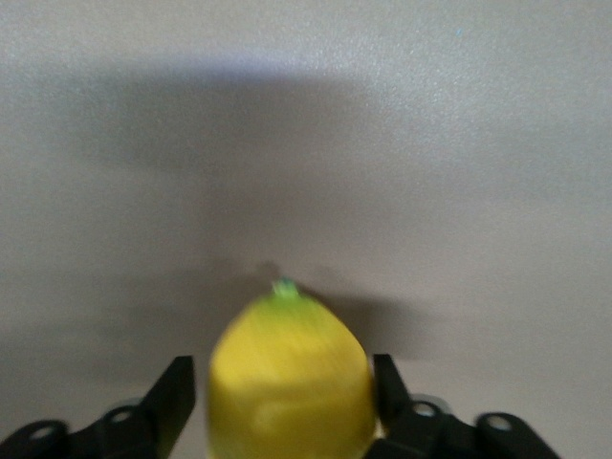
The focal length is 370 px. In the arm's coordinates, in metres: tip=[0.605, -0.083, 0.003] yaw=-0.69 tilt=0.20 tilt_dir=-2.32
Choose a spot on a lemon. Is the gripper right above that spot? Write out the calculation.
Lemon: at (287, 378)
Going straight down, the gripper lands at: (284, 365)
Offset right in the image ≈ 0.004 m
Offset up in the image ≈ 0.024 m (as if seen from straight overhead; perspective puts the point's pixel below the landing spot)
Image right, in the arm's axes = (cos(yaw), sin(yaw)) = (cos(-0.69), sin(-0.69)) = (0.771, -0.637)
Image up, in the arm's axes = (-sin(yaw), cos(yaw)) = (0.637, 0.771)
Move = offset right * image right + offset up * image up = 0.004 * (0.771, -0.637) + 0.024 * (0.637, 0.771) = (0.018, 0.016) m
Goal = tip + move = (0.605, -0.083) + (0.018, 0.016) = (0.623, -0.067) m
Distance to move = sqrt(0.018^2 + 0.016^2) = 0.024 m
Lined up (within 0.02 m)? 0.024 >= 0.02, so no
